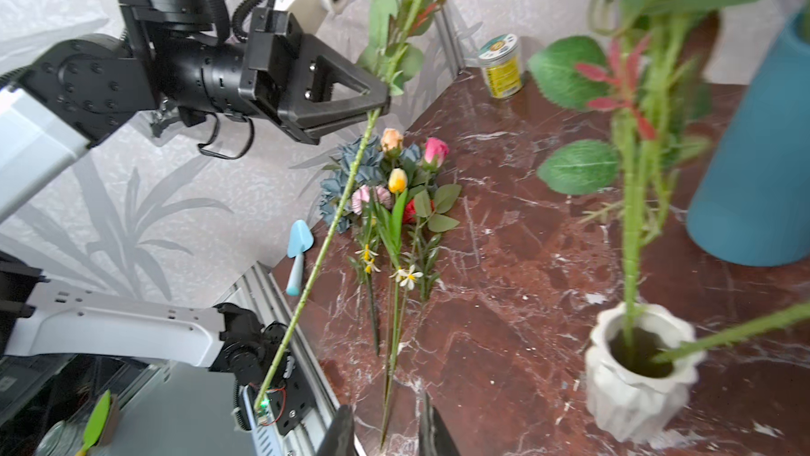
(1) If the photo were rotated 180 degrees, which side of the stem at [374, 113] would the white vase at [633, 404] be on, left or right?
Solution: left
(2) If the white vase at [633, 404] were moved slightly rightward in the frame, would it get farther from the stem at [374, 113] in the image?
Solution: yes
